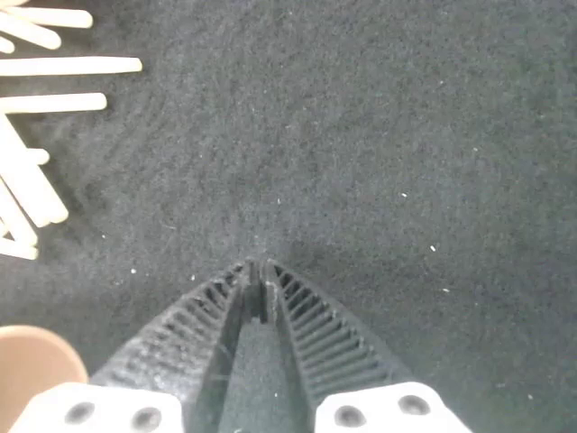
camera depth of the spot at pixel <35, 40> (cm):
16
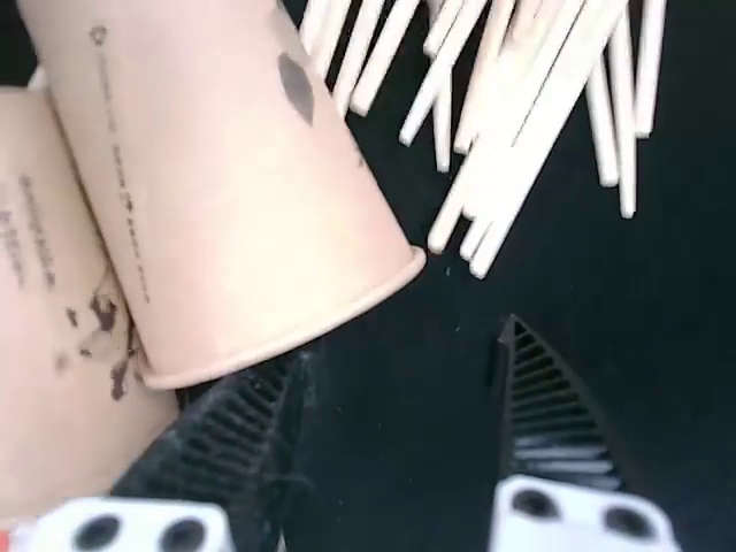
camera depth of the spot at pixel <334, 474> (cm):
19
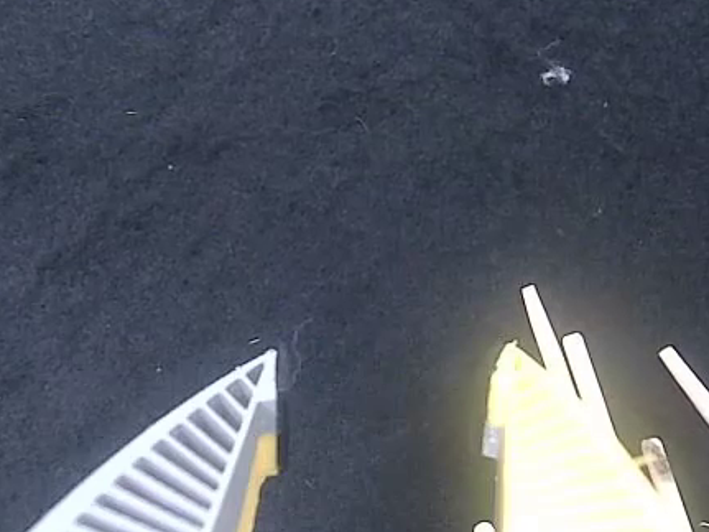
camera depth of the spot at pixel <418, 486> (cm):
20
